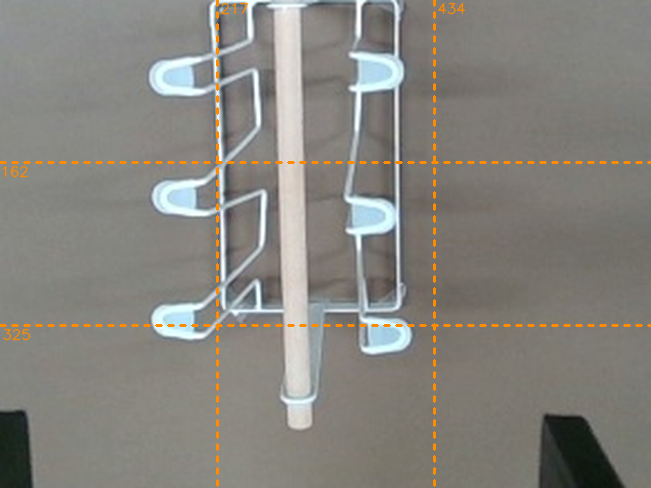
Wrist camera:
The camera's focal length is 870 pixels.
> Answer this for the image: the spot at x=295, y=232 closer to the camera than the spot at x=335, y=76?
Yes
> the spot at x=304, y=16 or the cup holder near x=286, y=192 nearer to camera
The cup holder near x=286, y=192
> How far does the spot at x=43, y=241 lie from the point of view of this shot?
Roughly 655mm
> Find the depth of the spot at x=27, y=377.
Roughly 686mm
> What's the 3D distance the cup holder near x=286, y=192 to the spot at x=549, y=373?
Roughly 310mm
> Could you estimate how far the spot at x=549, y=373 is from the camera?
Roughly 667mm
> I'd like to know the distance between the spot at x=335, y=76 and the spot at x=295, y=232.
Roughly 188mm
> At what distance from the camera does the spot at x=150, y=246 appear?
Roughly 653mm
